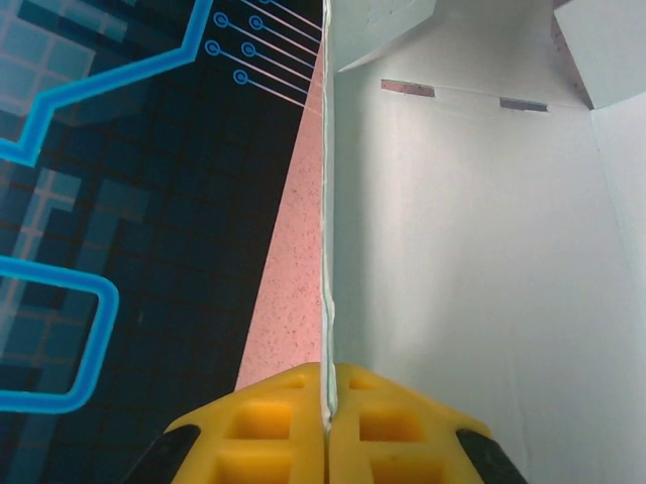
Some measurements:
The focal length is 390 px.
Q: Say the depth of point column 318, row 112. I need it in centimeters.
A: 45.0 centimetres.
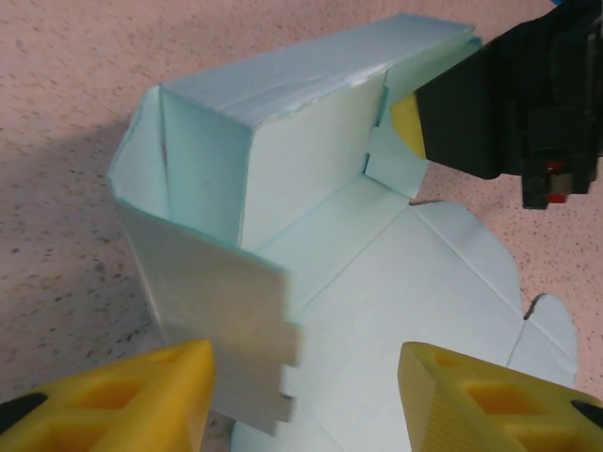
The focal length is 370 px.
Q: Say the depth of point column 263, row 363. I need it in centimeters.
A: 9.6 centimetres.
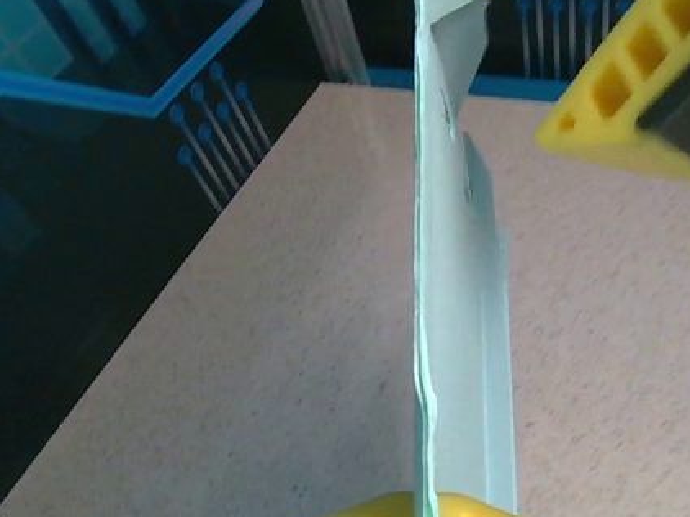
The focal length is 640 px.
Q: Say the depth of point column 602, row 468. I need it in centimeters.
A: 44.0 centimetres.
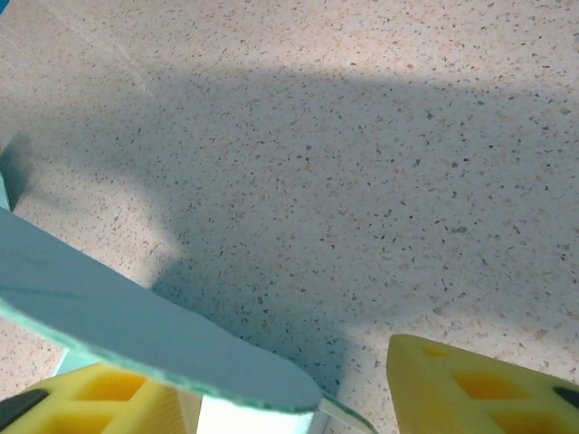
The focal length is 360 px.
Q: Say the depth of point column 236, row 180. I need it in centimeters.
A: 25.6 centimetres.
